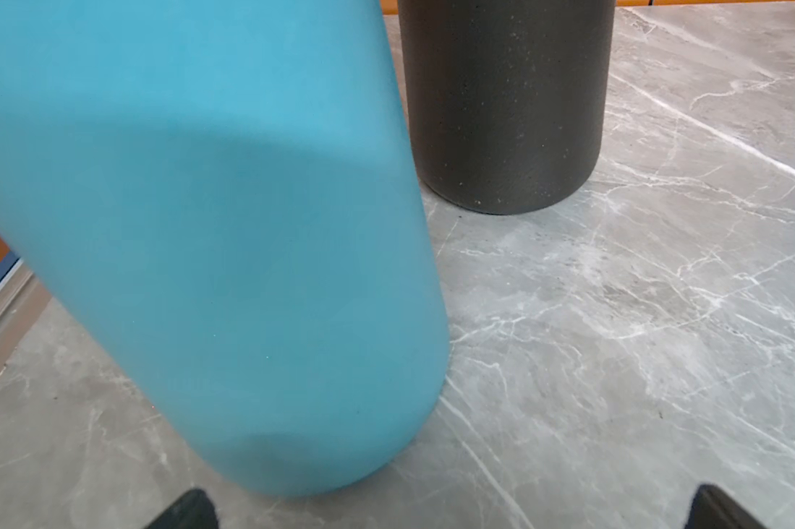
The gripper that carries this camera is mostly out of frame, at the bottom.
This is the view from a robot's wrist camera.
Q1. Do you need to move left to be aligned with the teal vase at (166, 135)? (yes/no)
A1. yes

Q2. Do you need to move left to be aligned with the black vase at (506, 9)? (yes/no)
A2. no

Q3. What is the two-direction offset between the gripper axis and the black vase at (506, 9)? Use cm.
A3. 1.8 cm to the right and 7.8 cm up

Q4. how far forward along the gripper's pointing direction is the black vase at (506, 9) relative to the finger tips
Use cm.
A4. 12.0 cm

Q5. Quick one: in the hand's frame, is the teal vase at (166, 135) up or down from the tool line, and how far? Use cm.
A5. 6.8 cm up

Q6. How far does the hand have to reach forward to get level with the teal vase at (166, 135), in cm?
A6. 0.8 cm

